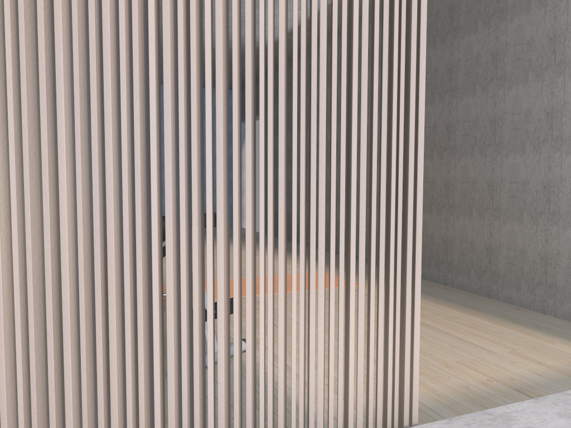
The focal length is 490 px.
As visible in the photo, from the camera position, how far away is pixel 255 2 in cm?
116

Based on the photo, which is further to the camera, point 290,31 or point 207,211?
point 290,31

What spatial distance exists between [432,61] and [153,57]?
3924 mm

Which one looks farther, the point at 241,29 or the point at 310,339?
the point at 241,29

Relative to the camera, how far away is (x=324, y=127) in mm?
1201

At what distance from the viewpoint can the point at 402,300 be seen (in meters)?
1.37

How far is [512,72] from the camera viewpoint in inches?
144

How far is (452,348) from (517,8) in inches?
99.0

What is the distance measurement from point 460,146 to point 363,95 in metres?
3.20

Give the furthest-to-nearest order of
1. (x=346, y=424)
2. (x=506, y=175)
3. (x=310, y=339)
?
(x=506, y=175)
(x=346, y=424)
(x=310, y=339)

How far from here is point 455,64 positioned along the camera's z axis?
13.7 feet

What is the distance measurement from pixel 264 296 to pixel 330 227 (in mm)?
238

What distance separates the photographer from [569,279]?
3267mm

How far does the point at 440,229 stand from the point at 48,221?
3904 millimetres

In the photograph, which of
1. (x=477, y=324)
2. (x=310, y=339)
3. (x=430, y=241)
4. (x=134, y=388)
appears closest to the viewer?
(x=134, y=388)

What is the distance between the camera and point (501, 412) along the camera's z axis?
1424 millimetres

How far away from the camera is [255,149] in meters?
1.18

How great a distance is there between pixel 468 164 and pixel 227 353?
3420mm

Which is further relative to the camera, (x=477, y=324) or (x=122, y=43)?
(x=477, y=324)

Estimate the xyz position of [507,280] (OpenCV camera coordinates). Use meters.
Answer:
(1.68, 0.50, 3.74)

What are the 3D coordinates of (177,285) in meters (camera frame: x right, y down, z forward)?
(-0.24, 0.16, 1.11)

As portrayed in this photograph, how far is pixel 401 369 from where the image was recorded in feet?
4.54

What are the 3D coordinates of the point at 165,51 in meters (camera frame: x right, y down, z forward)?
(-0.25, -0.34, 1.05)
